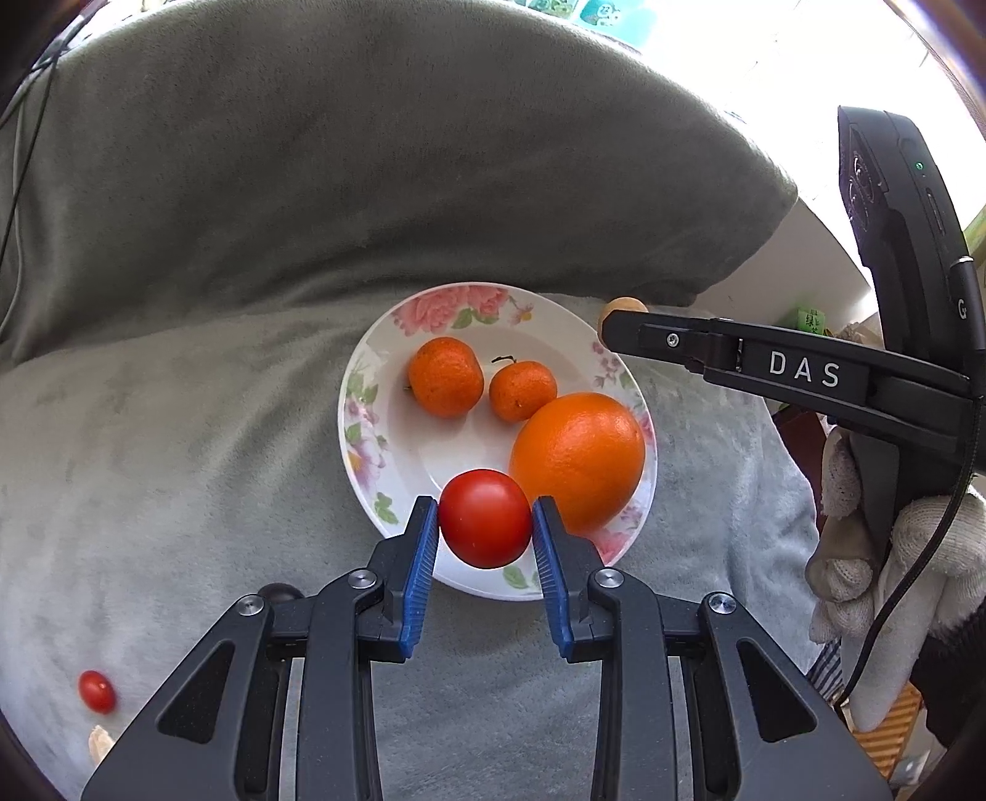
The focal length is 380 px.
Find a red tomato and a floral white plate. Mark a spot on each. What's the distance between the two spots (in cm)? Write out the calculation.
Red tomato: pixel (484, 517), depth ~ 10.9 cm
Floral white plate: pixel (394, 456), depth ~ 17.5 cm
Gap in the image plane ~ 4.4 cm
Depth gap = 17.5 - 10.9 = 6.6 cm
Straight-line distance = sqrt(gap in the image plane**2 + depth gap**2) = sqrt(4.4**2 + 6.6**2) = 7.9 cm
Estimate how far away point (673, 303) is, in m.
0.37
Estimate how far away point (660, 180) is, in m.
0.22
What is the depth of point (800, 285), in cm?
42.2
